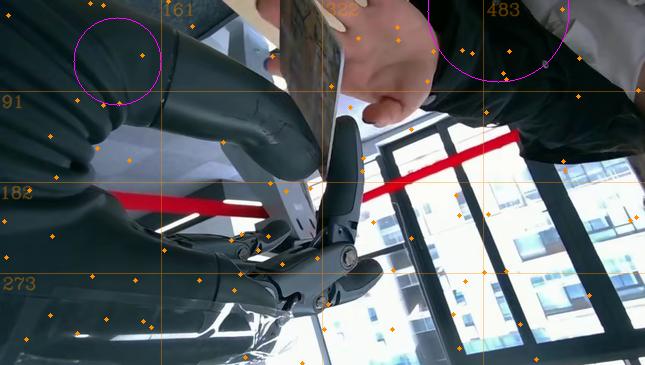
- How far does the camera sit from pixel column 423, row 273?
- 3.22 m
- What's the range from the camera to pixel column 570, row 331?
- 2.69 m
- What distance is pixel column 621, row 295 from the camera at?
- 2.55 m
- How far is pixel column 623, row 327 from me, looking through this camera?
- 2.52 m
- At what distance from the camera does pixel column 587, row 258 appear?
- 2.67 m
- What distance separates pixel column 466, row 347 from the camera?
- 3.01 m
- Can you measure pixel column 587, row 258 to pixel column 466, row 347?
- 1.28 m
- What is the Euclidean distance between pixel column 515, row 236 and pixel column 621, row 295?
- 0.83 m
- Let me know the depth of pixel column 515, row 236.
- 2.97 m
